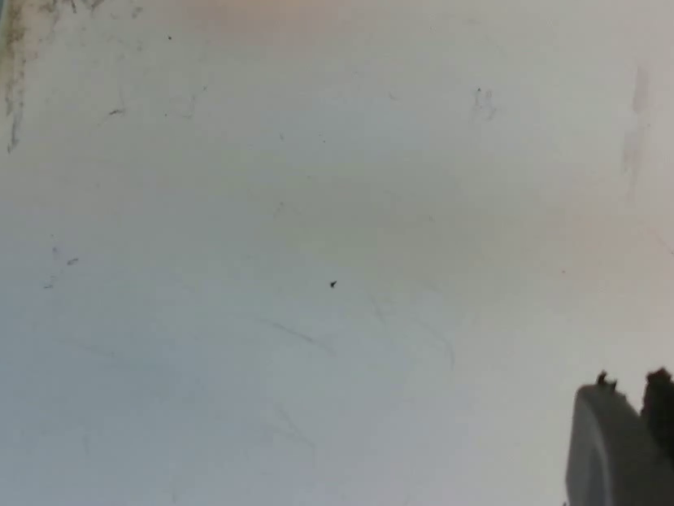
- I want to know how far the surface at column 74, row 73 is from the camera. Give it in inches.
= 13.5
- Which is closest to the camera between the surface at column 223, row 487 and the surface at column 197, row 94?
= surface at column 223, row 487
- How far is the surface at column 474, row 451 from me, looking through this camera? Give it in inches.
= 10.9
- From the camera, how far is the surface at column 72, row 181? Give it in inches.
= 12.8
